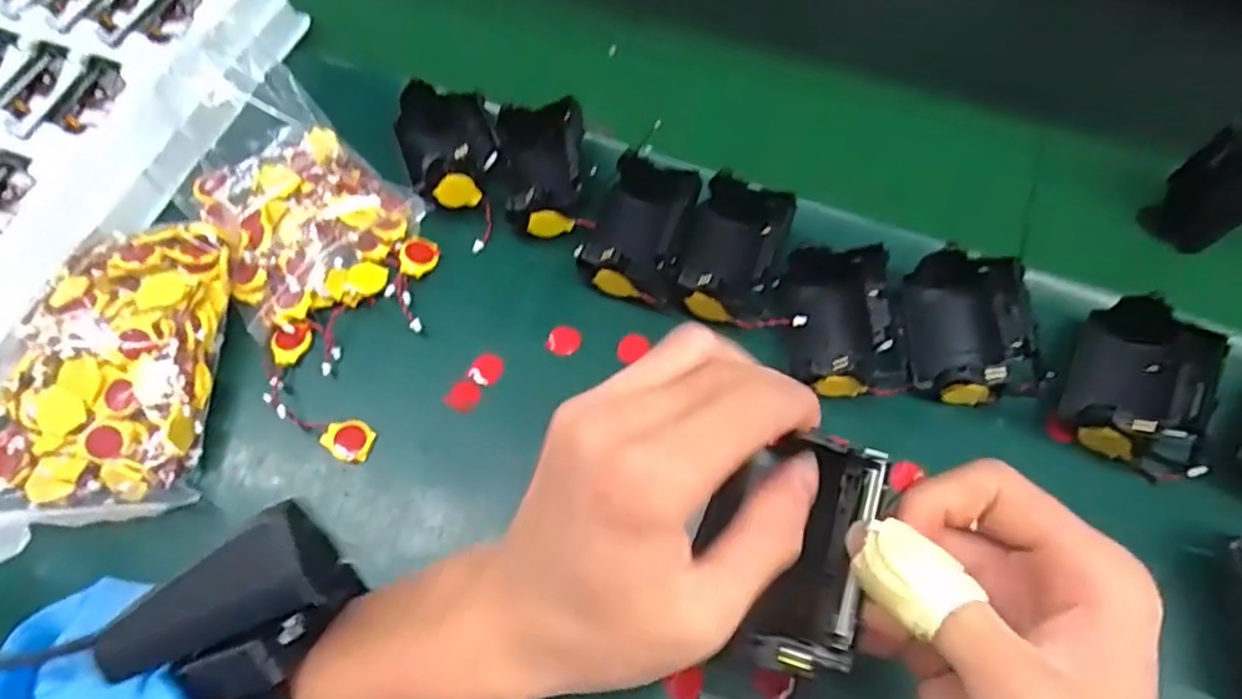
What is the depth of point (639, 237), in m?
0.354
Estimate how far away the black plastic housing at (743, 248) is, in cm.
36.4
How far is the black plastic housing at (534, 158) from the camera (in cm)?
39.4
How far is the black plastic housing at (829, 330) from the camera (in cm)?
34.5
